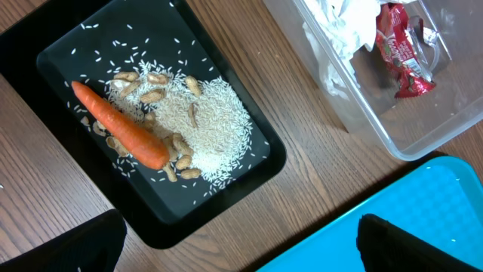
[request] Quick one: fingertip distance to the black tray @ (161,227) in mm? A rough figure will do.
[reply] 244 millimeters
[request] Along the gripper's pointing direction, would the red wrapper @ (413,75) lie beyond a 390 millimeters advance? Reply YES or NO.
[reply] NO
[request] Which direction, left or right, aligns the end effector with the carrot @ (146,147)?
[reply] left
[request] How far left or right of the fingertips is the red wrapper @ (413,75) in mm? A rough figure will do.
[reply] right: 171 millimeters
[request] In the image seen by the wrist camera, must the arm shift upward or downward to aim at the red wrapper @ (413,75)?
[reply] up
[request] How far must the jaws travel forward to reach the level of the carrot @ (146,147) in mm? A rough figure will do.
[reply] 159 millimeters
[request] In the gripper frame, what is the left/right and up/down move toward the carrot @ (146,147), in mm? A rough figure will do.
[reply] left: 103 millimeters, down: 54 millimeters
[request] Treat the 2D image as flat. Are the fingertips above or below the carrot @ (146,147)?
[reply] below
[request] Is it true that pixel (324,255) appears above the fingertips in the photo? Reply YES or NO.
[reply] NO
